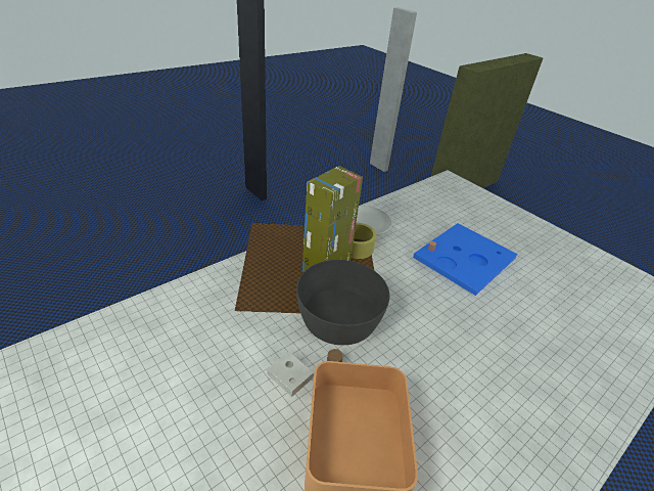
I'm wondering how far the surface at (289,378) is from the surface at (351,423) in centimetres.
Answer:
13.2 cm.
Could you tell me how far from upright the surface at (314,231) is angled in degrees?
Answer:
0°.
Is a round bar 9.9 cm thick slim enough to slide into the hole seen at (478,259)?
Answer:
No.
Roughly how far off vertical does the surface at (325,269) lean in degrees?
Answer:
8°.
